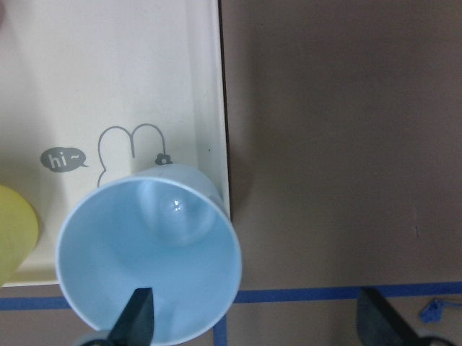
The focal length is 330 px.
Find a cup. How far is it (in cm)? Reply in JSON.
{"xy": [147, 259], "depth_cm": 19.6}
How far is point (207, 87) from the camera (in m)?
0.202
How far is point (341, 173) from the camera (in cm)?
21.9
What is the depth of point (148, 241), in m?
0.208
